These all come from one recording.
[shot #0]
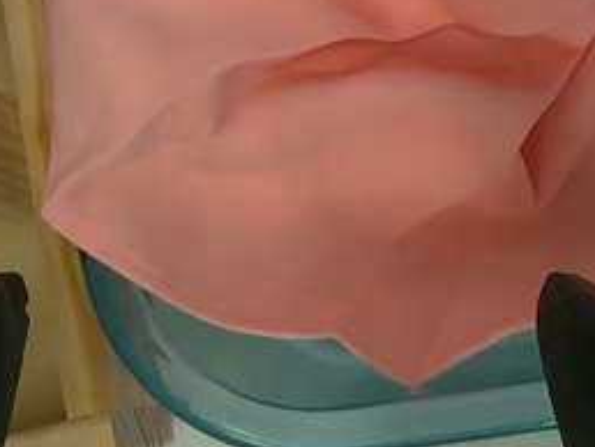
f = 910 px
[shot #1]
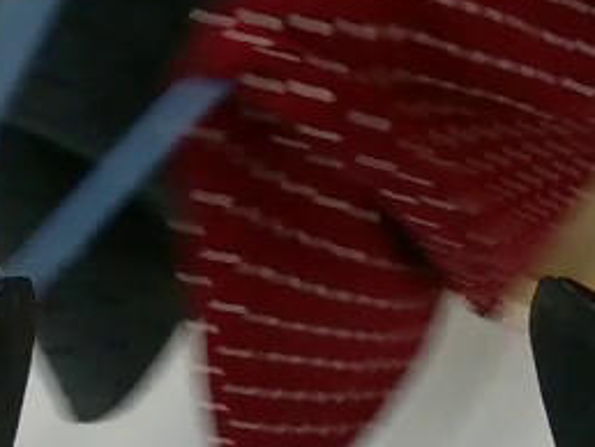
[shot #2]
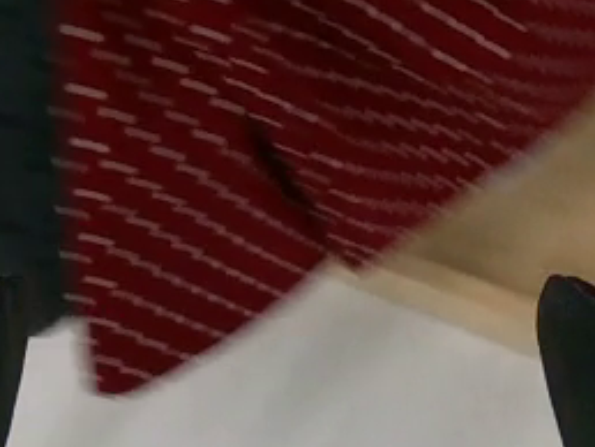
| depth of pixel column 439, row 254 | 59 cm. |
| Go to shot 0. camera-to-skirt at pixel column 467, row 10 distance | 29 cm. |
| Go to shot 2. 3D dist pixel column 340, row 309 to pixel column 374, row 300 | 2 cm. |
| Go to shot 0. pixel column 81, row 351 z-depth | 32 cm. |
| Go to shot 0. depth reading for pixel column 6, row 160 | 33 cm. |
